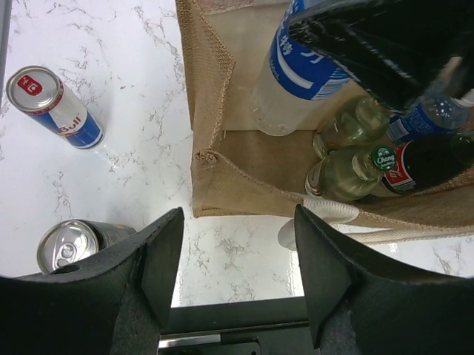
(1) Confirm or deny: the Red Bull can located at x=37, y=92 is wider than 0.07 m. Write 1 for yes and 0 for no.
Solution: 0
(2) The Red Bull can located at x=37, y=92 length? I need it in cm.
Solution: 13.1 cm.
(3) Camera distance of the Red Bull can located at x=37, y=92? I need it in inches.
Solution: 11.7 in.
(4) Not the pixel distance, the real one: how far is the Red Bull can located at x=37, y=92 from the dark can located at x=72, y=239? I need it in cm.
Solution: 16.2 cm.
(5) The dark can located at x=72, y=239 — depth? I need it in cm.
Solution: 25.9 cm.
